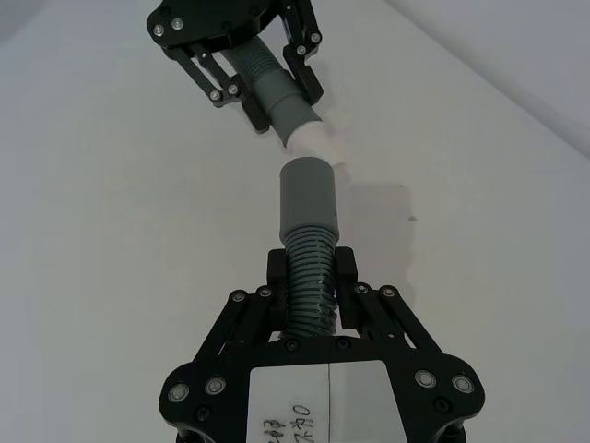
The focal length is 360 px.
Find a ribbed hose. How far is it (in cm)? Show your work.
Pixel: (310, 245)
Edge pixels: (288, 281), (333, 281)
Apparent span = 333 - 288 = 45 px
Physical span ≈ 2.0 cm
Distance from the camera = focal length * physical span / apparent span = 360 * 2.0 / 45 = 16.0 cm
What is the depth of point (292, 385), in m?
0.106
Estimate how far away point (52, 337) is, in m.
0.213
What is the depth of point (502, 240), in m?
0.221
